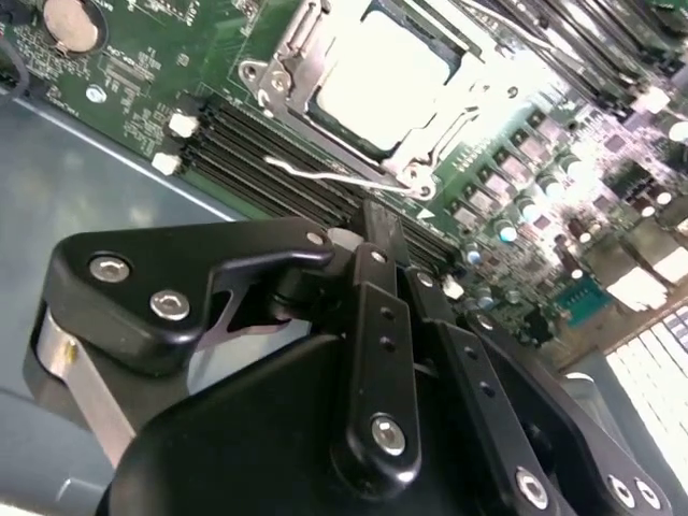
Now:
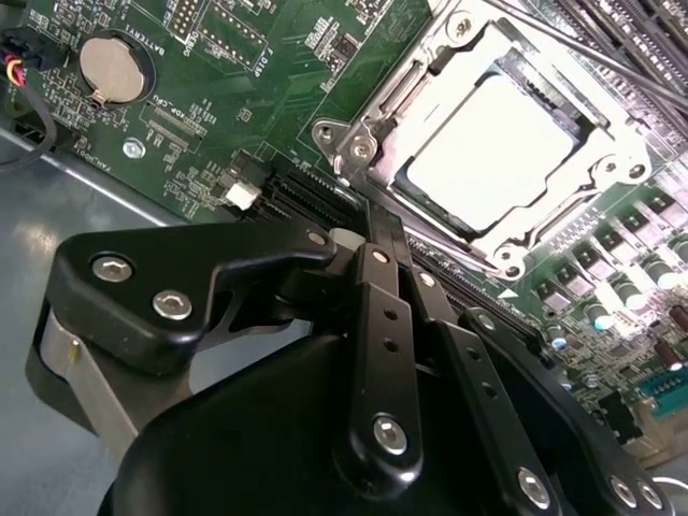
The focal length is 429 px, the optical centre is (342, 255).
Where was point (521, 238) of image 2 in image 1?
[426, 158]
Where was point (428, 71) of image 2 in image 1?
[322, 11]
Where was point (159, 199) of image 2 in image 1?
[121, 139]
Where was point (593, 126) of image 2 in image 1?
[464, 52]
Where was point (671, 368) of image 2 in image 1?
[572, 275]
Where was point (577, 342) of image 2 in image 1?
[493, 258]
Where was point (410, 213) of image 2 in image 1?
[327, 139]
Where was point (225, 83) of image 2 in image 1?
[164, 33]
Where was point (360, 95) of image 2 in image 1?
[273, 36]
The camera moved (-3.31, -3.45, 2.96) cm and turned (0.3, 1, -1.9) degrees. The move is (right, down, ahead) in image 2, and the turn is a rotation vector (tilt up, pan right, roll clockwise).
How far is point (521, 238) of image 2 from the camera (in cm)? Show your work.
In image 1: (426, 158)
Lens distortion: small
Without the rotation = (426, 158) rotated by (-0.3, -1, 1.9) degrees = (421, 163)
Parallax in x = 421 - 521 = -100 px
Pixels from centre = 421 - 342 = 79 px
Depth = (focal length × move right - pixels from centre × move ahead) / parallax = (429 × (-3.31) - 79 × 2.96) / (-100) = (-1419.99 - 233.84) / (-100) = -1653.83 / (-100) = 16.5 cm
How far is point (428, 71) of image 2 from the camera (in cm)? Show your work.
In image 1: (322, 11)
Lens distortion: small
Without the rotation = (322, 11) rotated by (-0.3, -1, 1.9) degrees = (323, 13)
Parallax in x = 323 - 428 = -105 px
Pixels from centre = 323 - 342 = -19 px
Depth = (focal length × move right - pixels from centre × move ahead) / parallax = (429 × (-3.31) - (-19) × 2.96) / (-105) = (-1419.99 - (-56.24)) / (-105) = -1363.75 / (-105) = 13.0 cm
